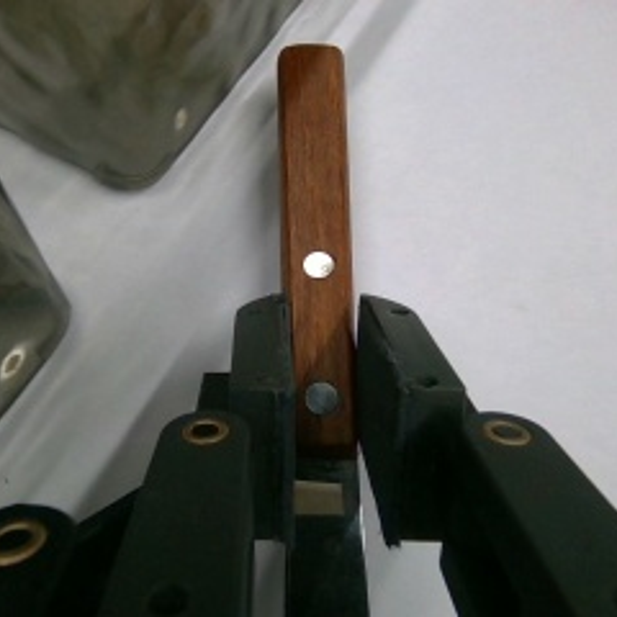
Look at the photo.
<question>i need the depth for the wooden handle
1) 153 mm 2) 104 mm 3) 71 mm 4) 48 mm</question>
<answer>2</answer>
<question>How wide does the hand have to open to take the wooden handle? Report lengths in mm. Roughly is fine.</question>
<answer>12 mm.</answer>
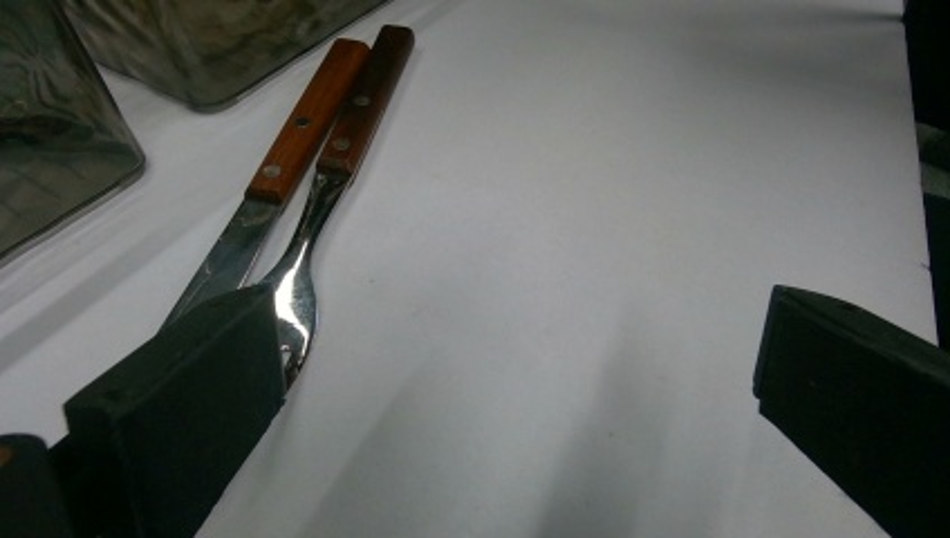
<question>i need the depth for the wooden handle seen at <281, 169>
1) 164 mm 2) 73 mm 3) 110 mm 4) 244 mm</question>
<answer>1</answer>
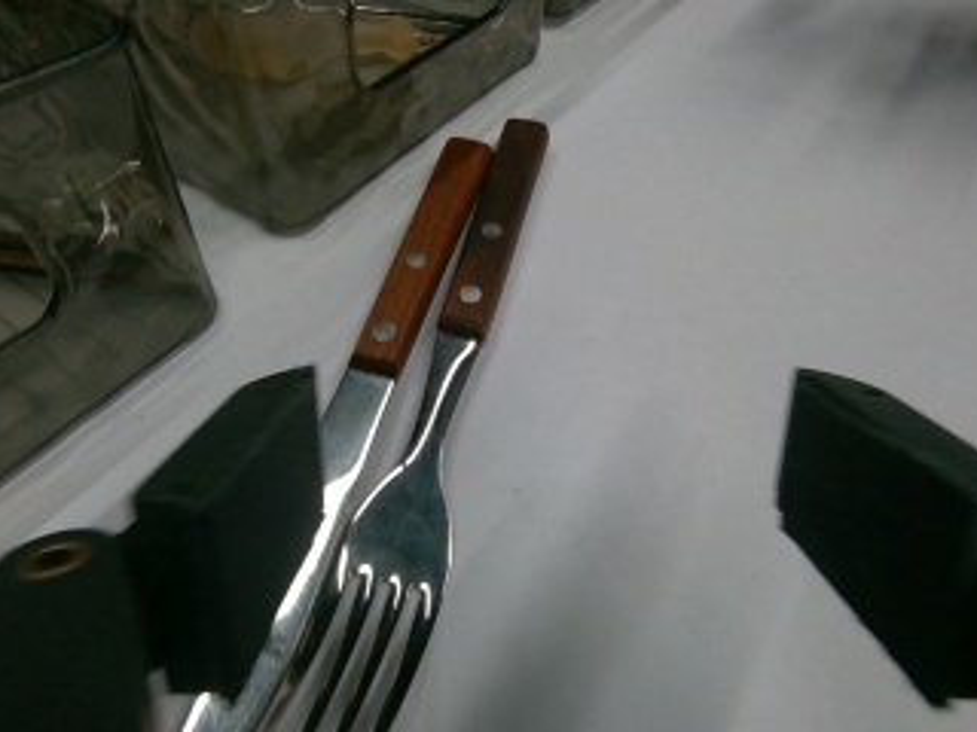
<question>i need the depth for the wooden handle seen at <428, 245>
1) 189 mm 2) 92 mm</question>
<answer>1</answer>
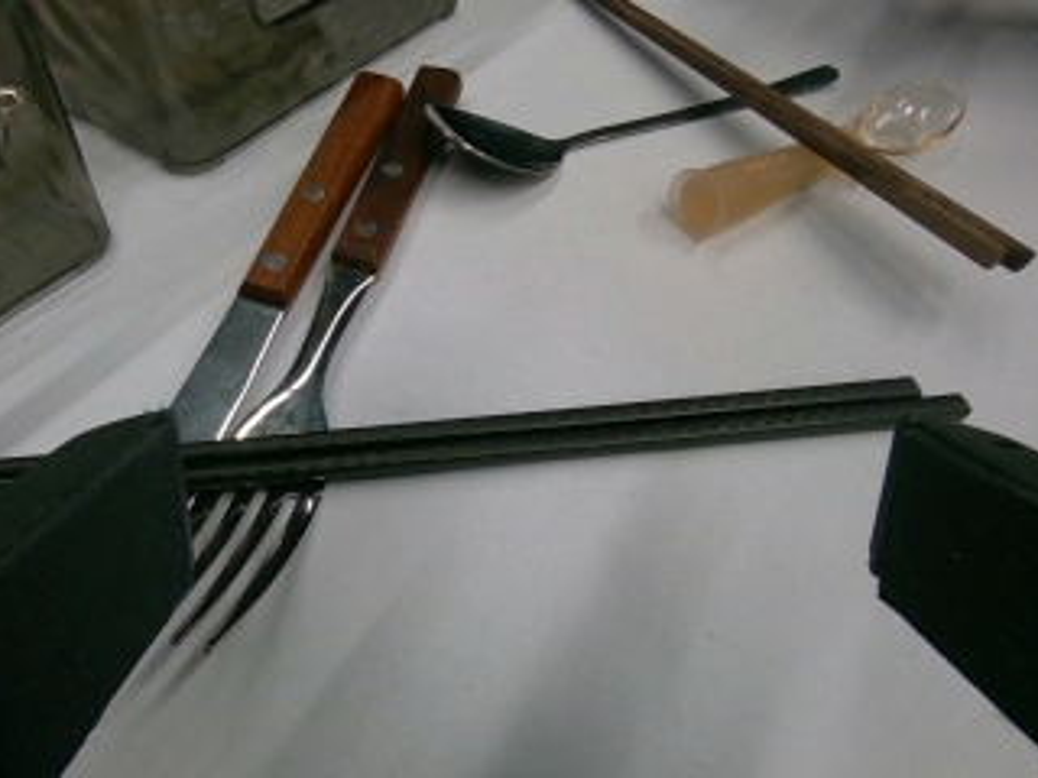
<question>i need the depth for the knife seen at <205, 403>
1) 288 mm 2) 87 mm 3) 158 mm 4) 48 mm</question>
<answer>3</answer>
